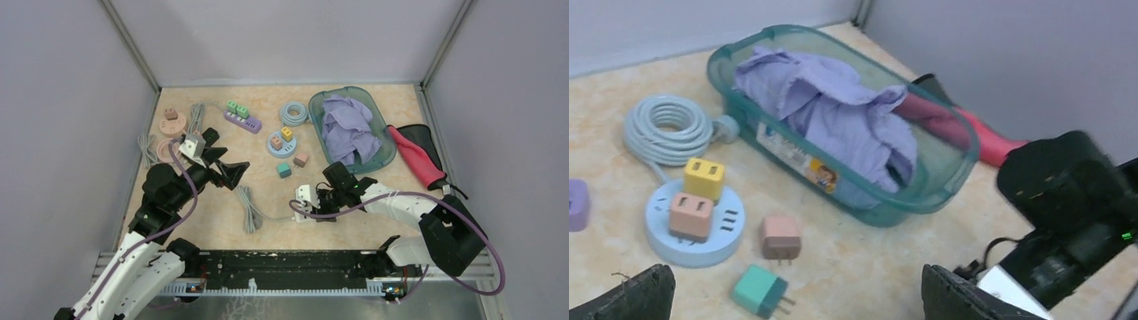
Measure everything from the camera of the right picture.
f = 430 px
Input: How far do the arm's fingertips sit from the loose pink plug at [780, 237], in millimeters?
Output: 332
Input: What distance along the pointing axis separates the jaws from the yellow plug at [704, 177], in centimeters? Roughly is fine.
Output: 24
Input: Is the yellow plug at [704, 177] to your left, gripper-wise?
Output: yes
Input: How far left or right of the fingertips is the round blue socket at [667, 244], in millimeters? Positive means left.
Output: 133
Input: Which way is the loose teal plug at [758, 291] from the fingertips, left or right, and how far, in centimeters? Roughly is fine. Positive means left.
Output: 4
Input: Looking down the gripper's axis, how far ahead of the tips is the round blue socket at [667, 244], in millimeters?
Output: 182
